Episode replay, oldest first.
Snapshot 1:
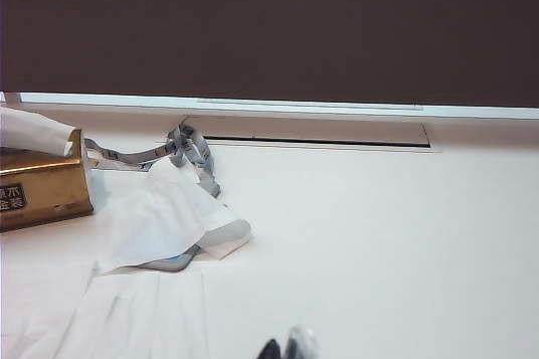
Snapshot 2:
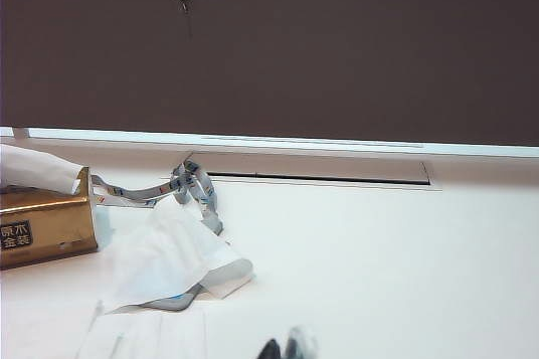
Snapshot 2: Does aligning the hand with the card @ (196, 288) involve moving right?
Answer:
No
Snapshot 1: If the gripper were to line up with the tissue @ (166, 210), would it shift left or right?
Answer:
left
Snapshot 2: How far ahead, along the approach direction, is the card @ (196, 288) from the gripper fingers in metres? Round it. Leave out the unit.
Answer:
0.23
